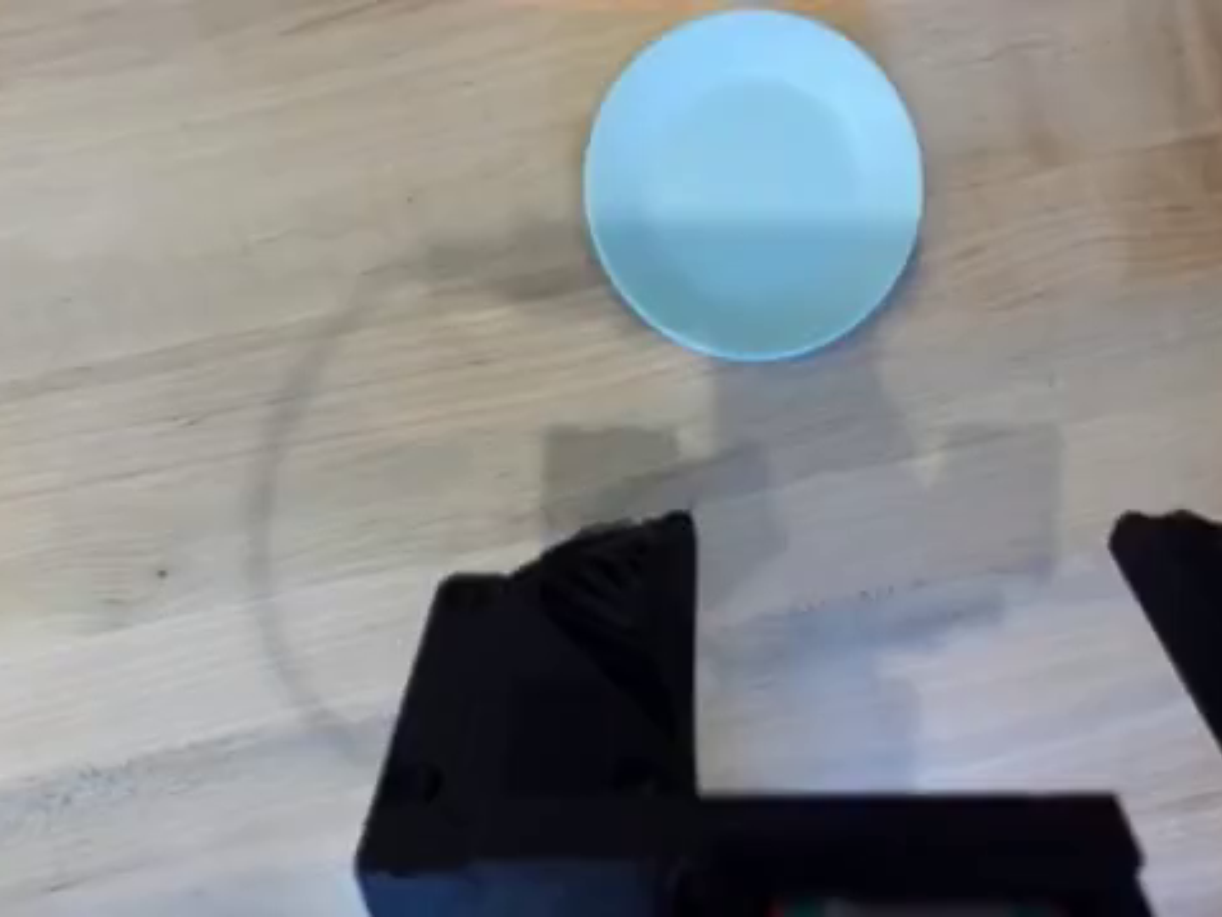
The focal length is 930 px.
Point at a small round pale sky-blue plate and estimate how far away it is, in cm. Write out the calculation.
Position in the image: (754, 184)
Edge pixels: (581, 185), (922, 185)
Span in pixels = 922 - 581 = 341 px
Real span ~ 11.5 cm
Depth = focal length * real span / span in pixels = 930 * 11.5 / 341 = 31.4 cm
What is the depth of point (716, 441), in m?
0.332
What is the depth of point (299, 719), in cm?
33.6
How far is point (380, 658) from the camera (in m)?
0.335
